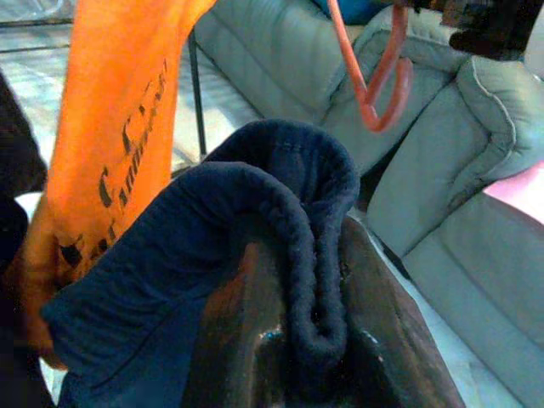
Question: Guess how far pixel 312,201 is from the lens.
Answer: 90 mm

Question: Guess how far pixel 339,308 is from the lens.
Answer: 61 mm

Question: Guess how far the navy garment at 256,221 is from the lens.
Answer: 80 mm

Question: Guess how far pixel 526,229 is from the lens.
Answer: 623 mm

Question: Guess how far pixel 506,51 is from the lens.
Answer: 178 mm

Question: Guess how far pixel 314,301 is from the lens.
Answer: 62 mm

